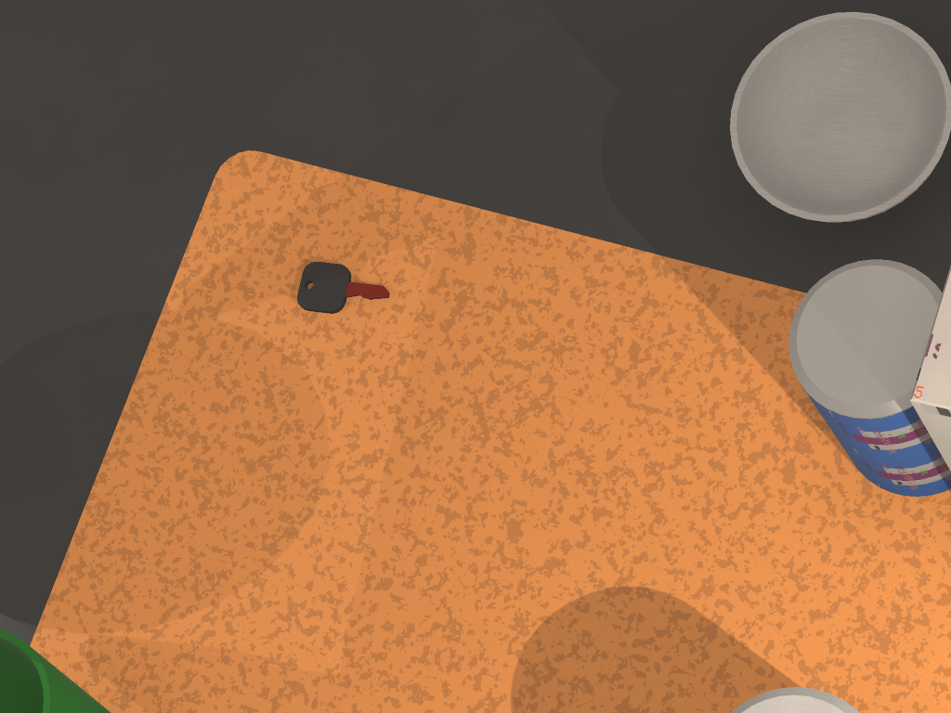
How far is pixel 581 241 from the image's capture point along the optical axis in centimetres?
144.6

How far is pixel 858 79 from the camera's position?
1426 millimetres

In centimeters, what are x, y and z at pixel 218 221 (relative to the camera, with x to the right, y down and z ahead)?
(-12.0, -6.3, 150.5)

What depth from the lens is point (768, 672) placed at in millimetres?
1359

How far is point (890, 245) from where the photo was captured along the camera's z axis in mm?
1403

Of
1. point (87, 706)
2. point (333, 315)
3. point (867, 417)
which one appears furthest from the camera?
point (333, 315)

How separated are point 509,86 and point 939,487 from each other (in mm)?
286

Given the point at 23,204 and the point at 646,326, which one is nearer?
the point at 646,326

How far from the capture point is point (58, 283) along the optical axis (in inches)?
59.85

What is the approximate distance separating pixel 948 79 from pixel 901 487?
0.180 meters

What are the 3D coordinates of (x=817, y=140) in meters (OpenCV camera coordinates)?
(0.151, -0.096, 1.424)

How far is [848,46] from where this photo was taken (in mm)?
1421

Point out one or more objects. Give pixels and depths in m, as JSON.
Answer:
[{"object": "bowl", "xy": [841, 117], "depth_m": 1.424}]

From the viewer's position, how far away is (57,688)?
133.9cm

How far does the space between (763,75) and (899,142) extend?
67mm

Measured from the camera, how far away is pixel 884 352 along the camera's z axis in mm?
1258

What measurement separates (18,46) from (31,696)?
34.0 centimetres

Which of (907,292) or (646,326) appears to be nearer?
(907,292)
